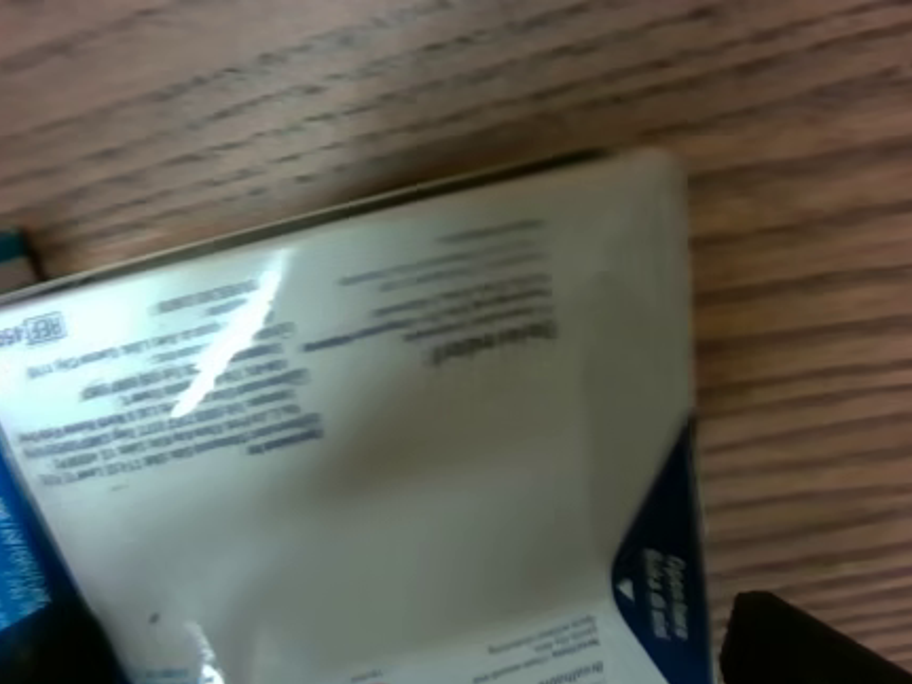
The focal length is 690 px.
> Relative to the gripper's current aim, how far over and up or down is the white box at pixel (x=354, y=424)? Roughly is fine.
Jog 1 cm to the left and 3 cm up.
